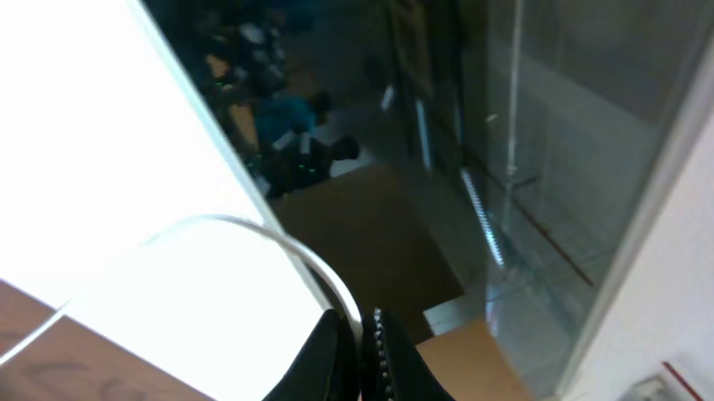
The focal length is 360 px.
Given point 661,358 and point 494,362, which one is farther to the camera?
point 661,358

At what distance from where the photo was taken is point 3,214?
0.470 m

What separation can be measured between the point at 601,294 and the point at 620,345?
0.648m

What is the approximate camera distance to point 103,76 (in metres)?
0.401

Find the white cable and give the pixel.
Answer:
(241, 223)

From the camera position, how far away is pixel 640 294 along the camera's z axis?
1.369 m

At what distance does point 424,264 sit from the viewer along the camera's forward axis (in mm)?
1255

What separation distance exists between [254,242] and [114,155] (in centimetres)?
25.1

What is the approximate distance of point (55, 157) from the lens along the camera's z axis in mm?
443

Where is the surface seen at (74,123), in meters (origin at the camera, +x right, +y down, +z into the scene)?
(-0.337, -0.092, 0.424)

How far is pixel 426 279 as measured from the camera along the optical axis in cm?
121.6

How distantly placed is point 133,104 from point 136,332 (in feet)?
1.581

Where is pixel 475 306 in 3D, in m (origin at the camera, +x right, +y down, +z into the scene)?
(0.358, 0.328, 1.116)

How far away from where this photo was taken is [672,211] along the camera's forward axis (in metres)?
1.008

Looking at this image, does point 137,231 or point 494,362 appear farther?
point 494,362

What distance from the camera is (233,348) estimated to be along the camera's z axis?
81.8 centimetres

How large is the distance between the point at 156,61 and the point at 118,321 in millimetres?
497

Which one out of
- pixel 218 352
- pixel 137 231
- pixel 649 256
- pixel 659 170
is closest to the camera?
pixel 137 231
